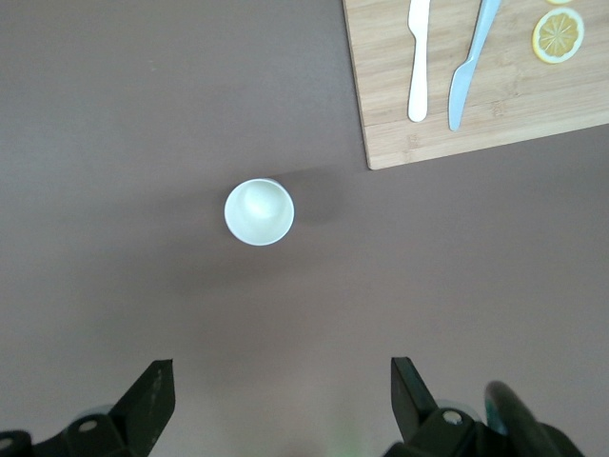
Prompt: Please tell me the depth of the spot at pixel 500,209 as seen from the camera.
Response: About 0.502 m.

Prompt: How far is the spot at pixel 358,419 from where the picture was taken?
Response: About 0.587 m.

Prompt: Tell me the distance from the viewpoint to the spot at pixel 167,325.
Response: About 0.532 m.

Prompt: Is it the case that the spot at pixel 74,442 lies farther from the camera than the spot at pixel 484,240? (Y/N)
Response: N.

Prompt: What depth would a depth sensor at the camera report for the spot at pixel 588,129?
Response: About 0.477 m.

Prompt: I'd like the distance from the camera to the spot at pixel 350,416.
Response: About 0.585 m.

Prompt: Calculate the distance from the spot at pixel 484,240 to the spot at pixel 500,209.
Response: About 0.047 m.

